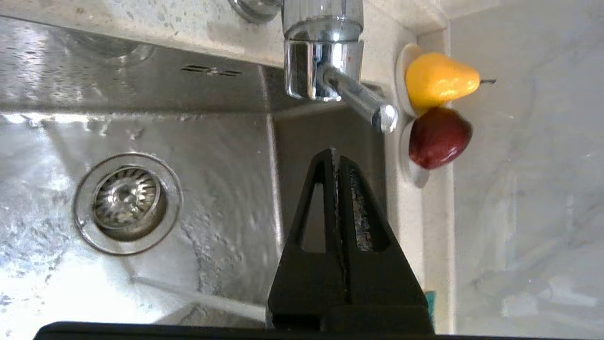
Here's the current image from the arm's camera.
<question>The spot at pixel (108,214) is how far from the camera? Give it in mm. Format: JSON</question>
<answer>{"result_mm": 342}</answer>
<question>Can you tell how much farther the camera is from the spot at pixel (587,31) than from the spot at pixel (167,87)? Give it in mm. Format: JSON</question>
<answer>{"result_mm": 111}</answer>
<question>If I'm looking through this camera, how far away is the spot at pixel (345,181)? Give it in mm. Format: JSON</question>
<answer>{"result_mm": 106}</answer>
<question>Figure out the depth difference between the spot at pixel (561,277) and the closer spot at pixel (125,84)
Give it in mm. Format: JSON</question>
<answer>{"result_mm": 180}</answer>
<question>Range to the spot at pixel (126,142)? Give it in mm. Format: JSON</question>
<answer>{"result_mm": 354}</answer>
<question>how far is it the spot at pixel (561,277) to the spot at pixel (126,142)
Give it in mm. Format: JSON</question>
<answer>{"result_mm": 597}</answer>
